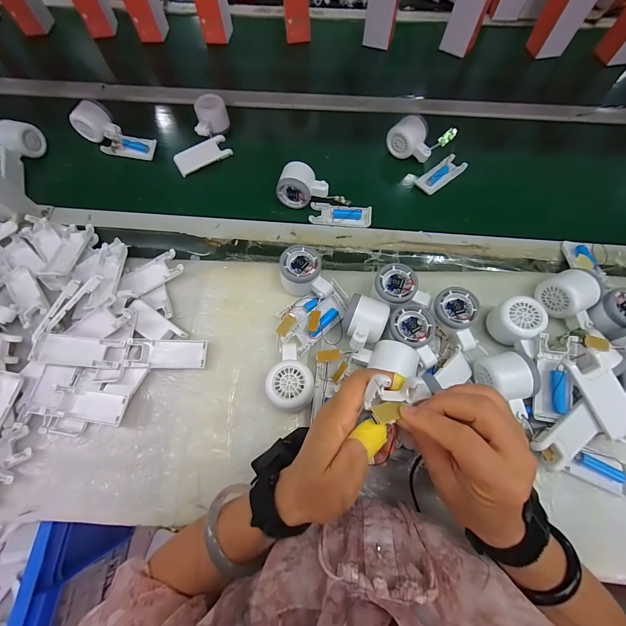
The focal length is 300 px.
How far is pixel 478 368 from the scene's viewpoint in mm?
388

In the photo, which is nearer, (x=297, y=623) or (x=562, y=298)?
(x=297, y=623)

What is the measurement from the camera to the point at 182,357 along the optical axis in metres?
0.412

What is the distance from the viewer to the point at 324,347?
42.7cm

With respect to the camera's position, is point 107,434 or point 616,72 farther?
point 616,72

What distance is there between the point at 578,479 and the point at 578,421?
7.1 centimetres

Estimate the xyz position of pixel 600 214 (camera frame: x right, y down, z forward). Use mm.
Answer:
(1586, -546, 1649)

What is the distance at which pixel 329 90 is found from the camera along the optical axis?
3.002ft

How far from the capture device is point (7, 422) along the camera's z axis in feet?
1.223

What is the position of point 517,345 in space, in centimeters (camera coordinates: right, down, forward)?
(27.4, 4.4, 40.1)

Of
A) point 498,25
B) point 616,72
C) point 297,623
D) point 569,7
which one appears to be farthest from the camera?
point 498,25

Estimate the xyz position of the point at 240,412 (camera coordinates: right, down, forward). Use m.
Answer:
(-0.094, 0.130, 0.388)

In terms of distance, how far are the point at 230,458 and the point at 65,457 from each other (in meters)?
0.207

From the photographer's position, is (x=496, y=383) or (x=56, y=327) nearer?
(x=496, y=383)

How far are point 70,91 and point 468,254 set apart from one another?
909 mm

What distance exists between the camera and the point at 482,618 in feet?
0.687

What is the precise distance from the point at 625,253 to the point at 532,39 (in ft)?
1.866

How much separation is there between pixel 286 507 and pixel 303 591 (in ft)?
0.198

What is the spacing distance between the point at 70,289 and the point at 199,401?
0.252 m

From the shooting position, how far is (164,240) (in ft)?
1.632

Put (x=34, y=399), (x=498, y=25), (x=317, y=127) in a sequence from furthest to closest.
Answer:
(x=317, y=127), (x=498, y=25), (x=34, y=399)

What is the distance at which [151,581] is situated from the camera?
26.6cm

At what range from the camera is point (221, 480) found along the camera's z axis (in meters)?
0.356
